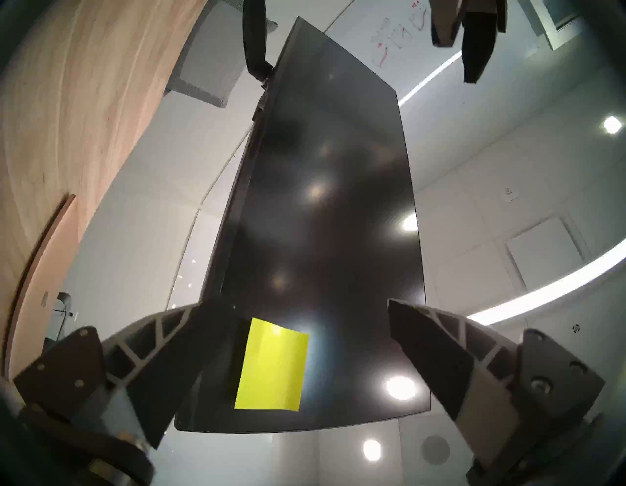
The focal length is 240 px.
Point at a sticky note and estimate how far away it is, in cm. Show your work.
Position in the image: (272, 366)
Opposite edges: (266, 409), (282, 327)
Span in the image = √((282 - 266)² + (409 - 327)²) = 84 px
True span ≈ 7.6 cm
Distance = focal length · true span / span in the image = 240 · 7.6 / 84 = 21.7 cm
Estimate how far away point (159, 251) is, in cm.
225.6
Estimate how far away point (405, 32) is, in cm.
139.2
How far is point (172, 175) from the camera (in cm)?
239.8
